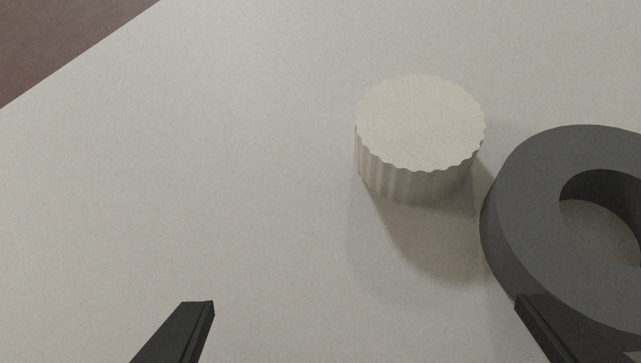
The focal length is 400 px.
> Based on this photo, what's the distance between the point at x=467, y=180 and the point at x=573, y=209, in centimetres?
3.6 cm
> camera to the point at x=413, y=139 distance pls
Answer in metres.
0.133 m
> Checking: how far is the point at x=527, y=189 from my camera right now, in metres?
0.123 m
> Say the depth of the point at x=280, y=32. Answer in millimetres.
201 mm
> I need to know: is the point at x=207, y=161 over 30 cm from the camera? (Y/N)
N
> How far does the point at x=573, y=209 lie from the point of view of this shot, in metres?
0.139 m
